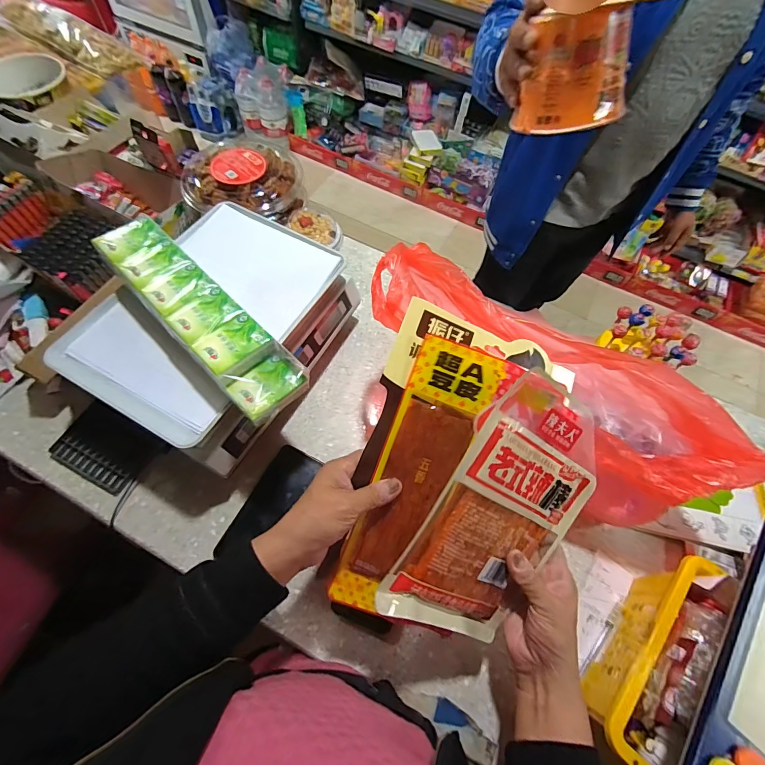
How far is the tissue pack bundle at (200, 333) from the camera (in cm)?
45.1
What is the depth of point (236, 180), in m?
0.629
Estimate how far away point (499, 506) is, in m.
0.351
